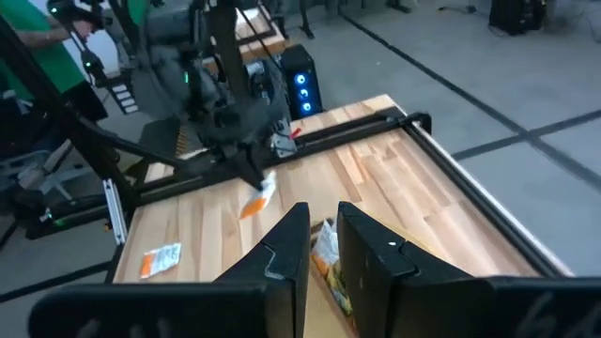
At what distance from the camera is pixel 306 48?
12.990ft

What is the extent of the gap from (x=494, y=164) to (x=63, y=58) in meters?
2.475

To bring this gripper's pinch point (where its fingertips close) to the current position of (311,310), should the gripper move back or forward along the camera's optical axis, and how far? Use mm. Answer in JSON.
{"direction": "forward", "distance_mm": 377}

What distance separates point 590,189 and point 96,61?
260.6 cm

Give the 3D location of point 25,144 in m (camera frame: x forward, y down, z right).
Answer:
(2.051, -0.148, -1.853)

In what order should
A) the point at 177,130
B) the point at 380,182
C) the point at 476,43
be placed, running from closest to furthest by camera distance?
the point at 380,182 → the point at 177,130 → the point at 476,43

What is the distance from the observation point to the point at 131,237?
0.708m

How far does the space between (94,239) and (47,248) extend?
35.8cm

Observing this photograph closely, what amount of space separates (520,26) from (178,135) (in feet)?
11.022

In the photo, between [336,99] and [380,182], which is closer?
[380,182]

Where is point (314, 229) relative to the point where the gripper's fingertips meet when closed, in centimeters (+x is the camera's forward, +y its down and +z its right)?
(42.6, 9.3, 1.7)

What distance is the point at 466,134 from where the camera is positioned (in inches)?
78.82

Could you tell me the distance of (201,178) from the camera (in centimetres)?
79.6

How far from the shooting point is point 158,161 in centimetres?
71.8

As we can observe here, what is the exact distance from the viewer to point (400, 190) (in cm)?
63.9

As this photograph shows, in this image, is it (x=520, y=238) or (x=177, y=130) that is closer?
(x=520, y=238)

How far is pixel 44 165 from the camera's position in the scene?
246.4 cm

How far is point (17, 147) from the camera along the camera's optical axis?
79.85 inches

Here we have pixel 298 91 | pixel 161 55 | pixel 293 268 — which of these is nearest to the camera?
pixel 293 268

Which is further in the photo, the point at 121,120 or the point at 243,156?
the point at 121,120

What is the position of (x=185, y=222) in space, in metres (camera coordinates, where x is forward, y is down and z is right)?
(0.706, 0.132, -0.262)

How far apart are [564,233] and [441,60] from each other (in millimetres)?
2029

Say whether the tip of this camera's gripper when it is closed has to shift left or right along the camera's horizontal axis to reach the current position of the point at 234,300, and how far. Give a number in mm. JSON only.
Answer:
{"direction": "left", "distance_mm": 18}

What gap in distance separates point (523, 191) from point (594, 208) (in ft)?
0.903

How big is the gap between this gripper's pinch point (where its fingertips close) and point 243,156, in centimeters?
34.1

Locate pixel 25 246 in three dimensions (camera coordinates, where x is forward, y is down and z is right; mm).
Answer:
(2111, 564, -1906)

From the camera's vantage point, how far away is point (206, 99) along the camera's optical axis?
1.322ft
